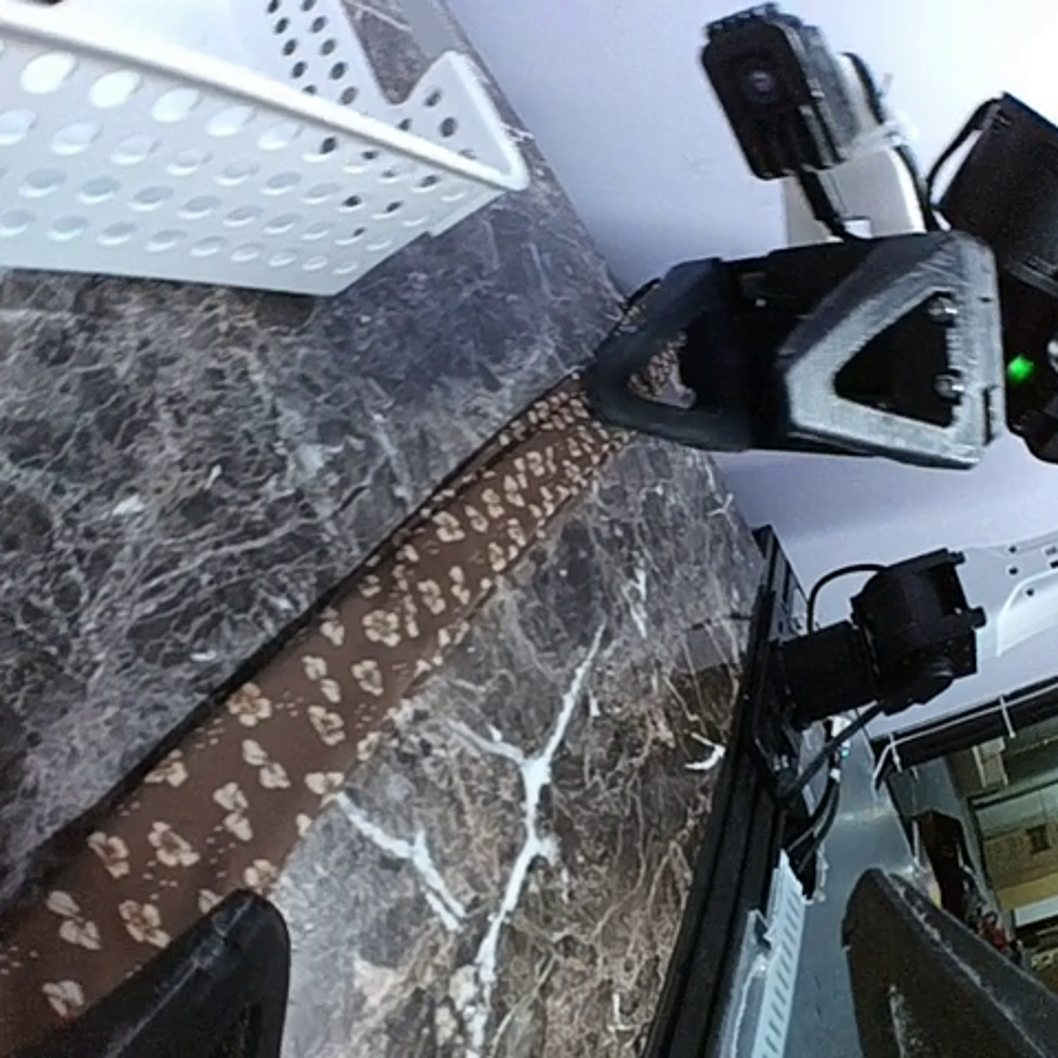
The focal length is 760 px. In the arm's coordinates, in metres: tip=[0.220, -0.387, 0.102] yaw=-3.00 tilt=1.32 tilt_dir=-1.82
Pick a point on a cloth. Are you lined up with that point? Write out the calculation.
Cloth: at (210, 825)
Going straight down, the gripper lands at: (205, 947)
Offset right in the picture ≈ -0.007 m
Offset up in the picture ≈ 0.026 m
Picture right, in the arm's axes = (cos(yaw), sin(yaw)) = (cos(-3.00), sin(-3.00)) = (-0.990, -0.141)
Picture up, in the arm's axes = (-sin(yaw), cos(yaw)) = (0.141, -0.990)
Move = offset right * picture right + offset up * picture up = -0.007 * (-0.990, -0.141) + 0.026 * (0.141, -0.990) = (0.011, -0.025) m
New position = tip + move = (0.220, -0.387) + (0.011, -0.025) = (0.231, -0.412) m
Length of the move = sqrt(0.011^2 + (-0.025)^2) = 0.027 m
Lined up (within 0.02 m)? 0.027 >= 0.02, so no
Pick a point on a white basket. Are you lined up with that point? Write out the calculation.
White basket: at (201, 142)
Going straight down, the gripper lands at: (205, 947)
Offset right in the picture ≈ -0.089 m
Offset up in the picture ≈ 0.134 m
Picture right, in the arm's axes = (cos(yaw), sin(yaw)) = (cos(-3.00), sin(-3.00)) = (-0.990, -0.141)
Picture up, in the arm's axes = (-sin(yaw), cos(yaw)) = (0.141, -0.990)
Move = offset right * picture right + offset up * picture up = -0.089 * (-0.990, -0.141) + 0.134 * (0.141, -0.990) = (0.107, -0.120) m
New position = tip + move = (0.220, -0.387) + (0.107, -0.120) = (0.327, -0.507) m
Length of the move = sqrt(0.107^2 + (-0.120)^2) = 0.161 m
Lined up (within 0.02 m)? 0.161 >= 0.02, so no
